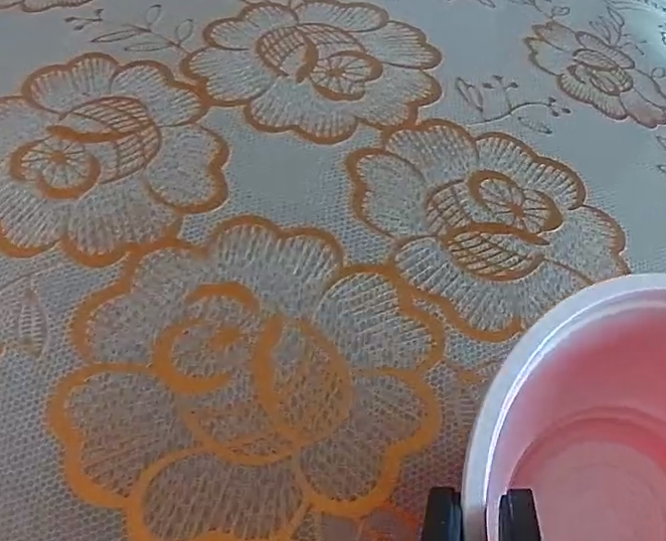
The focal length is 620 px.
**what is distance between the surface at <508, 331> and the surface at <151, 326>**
11.5 centimetres

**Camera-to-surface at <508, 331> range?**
19.9 centimetres

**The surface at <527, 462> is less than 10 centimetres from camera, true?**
no

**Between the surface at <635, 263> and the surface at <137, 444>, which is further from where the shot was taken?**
the surface at <635, 263>

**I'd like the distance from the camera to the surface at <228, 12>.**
28.1 centimetres

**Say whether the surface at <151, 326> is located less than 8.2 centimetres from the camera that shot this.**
no

